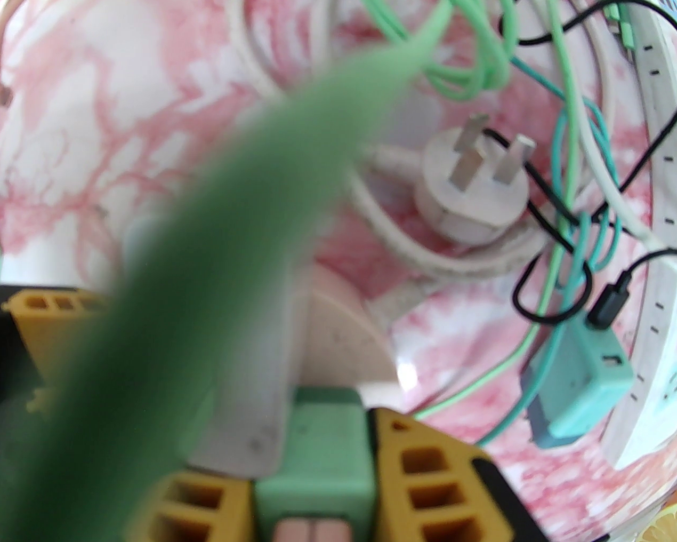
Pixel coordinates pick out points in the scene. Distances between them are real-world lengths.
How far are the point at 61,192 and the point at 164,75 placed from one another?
0.075 m

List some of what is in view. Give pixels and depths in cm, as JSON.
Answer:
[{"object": "plug", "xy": [317, 429], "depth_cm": 7.1}]

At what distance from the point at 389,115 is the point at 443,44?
0.037 meters

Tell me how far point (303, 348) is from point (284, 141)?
0.071 m

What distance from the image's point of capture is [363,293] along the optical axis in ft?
0.434

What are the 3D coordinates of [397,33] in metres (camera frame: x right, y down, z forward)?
(0.022, -0.084, 0.104)

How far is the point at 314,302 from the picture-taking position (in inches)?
3.67

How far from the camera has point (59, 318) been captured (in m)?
0.088

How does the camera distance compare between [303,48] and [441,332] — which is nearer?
[303,48]

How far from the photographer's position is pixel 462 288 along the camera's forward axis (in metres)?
0.132

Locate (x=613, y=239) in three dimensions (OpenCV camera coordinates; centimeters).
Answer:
(11.6, -1.2, 11.2)

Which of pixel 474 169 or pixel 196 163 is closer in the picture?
pixel 474 169

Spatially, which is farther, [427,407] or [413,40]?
[427,407]

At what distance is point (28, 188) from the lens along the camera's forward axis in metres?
0.122

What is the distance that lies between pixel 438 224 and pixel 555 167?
0.058 m

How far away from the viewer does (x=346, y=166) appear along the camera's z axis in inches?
4.70

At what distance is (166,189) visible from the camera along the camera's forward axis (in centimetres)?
12.3

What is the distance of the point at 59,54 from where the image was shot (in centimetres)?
10.3
